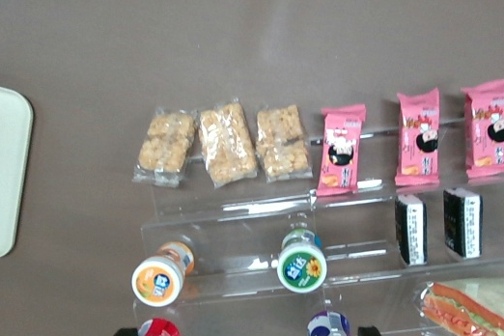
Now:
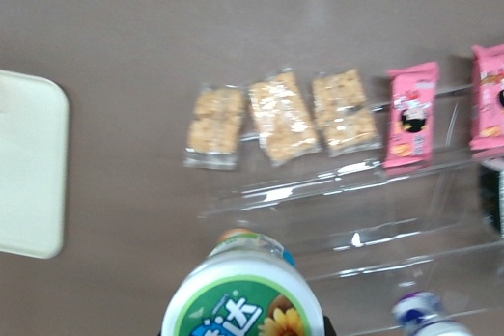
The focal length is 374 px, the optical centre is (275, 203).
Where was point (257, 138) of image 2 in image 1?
[203, 160]
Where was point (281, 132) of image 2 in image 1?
[224, 157]
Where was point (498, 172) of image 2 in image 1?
[406, 206]
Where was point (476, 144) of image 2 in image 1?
[399, 180]
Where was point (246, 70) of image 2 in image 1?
[199, 98]
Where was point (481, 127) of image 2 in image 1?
[402, 166]
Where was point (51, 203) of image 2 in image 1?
[8, 206]
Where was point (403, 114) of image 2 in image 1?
[333, 148]
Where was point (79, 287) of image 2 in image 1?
[27, 289]
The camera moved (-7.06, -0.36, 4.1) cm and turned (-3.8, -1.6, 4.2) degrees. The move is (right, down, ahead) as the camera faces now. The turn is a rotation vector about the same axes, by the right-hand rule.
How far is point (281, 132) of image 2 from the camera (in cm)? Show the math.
In image 1: (224, 157)
Lens distortion: small
Corrected for the turn = (224, 157) rotated by (3.8, 1.6, -4.2) degrees = (230, 135)
Parallax in x = 230 - 281 = -51 px
Pixels from centre = 230 - 275 = -45 px
Depth = (focal length * move right - pixels from centre * move ahead) / parallax = (374 * (-7.06) - (-45) * 4.1) / (-51) = (-2640.44 - (-184.5)) / (-51) = -2455.94 / (-51) = 48.2 cm
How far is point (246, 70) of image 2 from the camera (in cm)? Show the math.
In image 1: (199, 98)
Lens distortion: small
Corrected for the turn = (199, 98) rotated by (3.8, 1.6, -4.2) degrees = (200, 77)
Parallax in x = 200 - 246 = -46 px
Pixels from centre = 200 - 275 = -75 px
Depth = (focal length * move right - pixels from centre * move ahead) / parallax = (374 * (-7.06) - (-75) * 4.1) / (-46) = (-2640.44 - (-307.5)) / (-46) = -2332.94 / (-46) = 50.7 cm
